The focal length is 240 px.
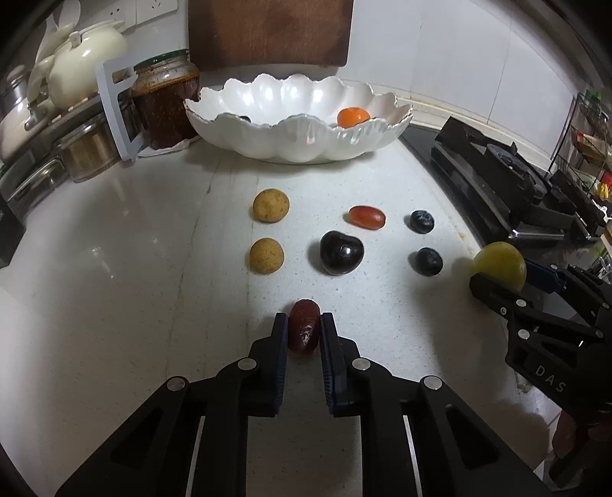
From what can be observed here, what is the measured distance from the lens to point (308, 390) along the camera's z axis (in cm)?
11.0

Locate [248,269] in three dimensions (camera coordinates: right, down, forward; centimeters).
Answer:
(-3.7, 0.7, 15.6)

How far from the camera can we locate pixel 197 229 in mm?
178

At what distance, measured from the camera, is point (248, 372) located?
0.070 m

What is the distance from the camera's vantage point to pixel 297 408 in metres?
0.104

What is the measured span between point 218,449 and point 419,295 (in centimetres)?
14.8

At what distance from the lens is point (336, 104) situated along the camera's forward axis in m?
0.330

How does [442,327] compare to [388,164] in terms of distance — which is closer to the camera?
[442,327]

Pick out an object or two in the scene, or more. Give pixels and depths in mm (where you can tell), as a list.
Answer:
- orange fruit (352, 116): 255 mm
- white teapot (86, 64)
- white scalloped bowl (298, 141): 177 mm
- dark red date (303, 330): 115 mm
- red cherry tomato (367, 216): 176 mm
- wooden board (269, 32)

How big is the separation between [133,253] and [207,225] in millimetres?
71

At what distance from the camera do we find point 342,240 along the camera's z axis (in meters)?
0.144

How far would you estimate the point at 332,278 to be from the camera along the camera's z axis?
154 millimetres

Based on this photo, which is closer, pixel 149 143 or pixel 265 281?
pixel 265 281

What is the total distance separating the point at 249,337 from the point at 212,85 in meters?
0.442

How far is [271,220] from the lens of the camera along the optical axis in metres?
0.177

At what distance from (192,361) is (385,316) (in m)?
0.119

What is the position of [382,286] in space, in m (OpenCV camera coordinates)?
(0.053, 0.018, 0.151)
